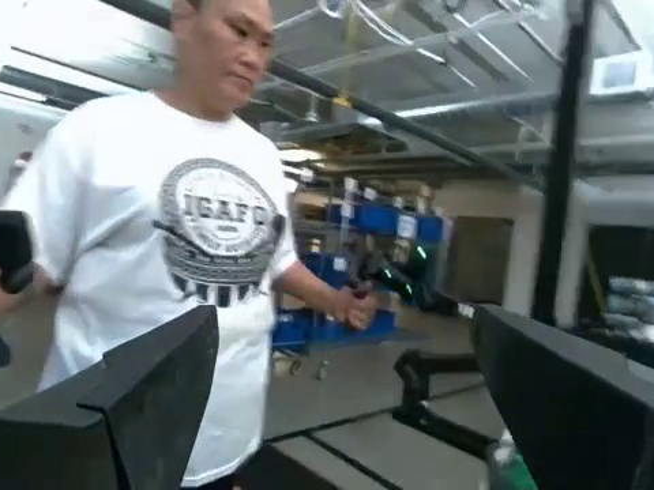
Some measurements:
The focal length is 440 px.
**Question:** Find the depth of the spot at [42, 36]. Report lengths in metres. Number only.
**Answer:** 3.45

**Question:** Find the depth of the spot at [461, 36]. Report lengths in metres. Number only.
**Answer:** 3.57

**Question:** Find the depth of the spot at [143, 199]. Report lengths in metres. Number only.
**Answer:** 0.55

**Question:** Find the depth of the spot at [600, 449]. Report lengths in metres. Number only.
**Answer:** 0.07

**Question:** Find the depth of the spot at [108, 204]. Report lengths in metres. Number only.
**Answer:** 0.53

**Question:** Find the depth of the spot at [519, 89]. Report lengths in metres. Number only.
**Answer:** 4.25

